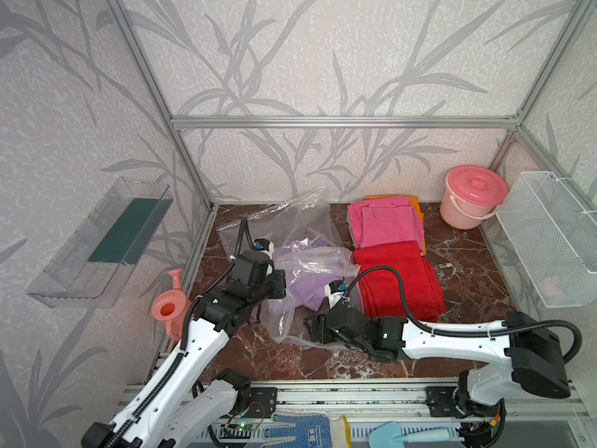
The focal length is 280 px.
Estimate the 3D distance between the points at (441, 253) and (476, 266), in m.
0.13
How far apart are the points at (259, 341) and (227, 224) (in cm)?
50.4
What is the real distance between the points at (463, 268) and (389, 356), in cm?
61.7
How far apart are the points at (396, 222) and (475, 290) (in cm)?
35.6
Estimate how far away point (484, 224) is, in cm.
121.4
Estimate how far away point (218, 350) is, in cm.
49.3
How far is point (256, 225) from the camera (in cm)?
115.9
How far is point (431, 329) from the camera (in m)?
0.52
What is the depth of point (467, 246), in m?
1.09
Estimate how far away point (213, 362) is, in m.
0.82
